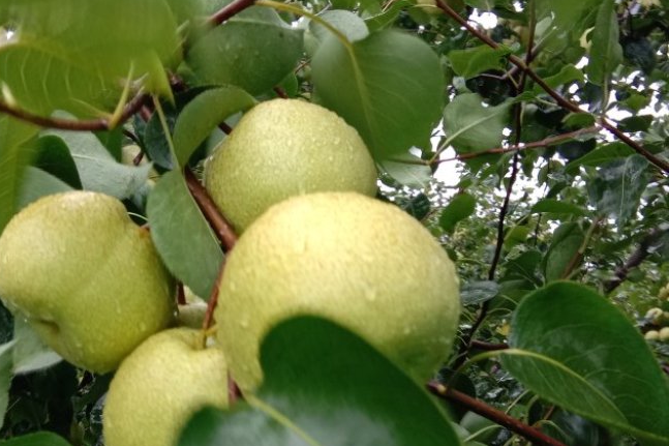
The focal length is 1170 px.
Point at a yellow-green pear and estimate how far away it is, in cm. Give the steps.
Position in the image: (339, 281)
Edges: (222, 277), (456, 285)
Size in the image = √((456 - 222)² + (285 - 277)²) = 234 px
Actual size ≈ 7.5 cm
Depth = focal length · actual size / size in the image = 1170 · 7.5 / 234 = 37.5 cm
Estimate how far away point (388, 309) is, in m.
0.367
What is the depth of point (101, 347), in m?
0.460
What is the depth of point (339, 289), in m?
0.368
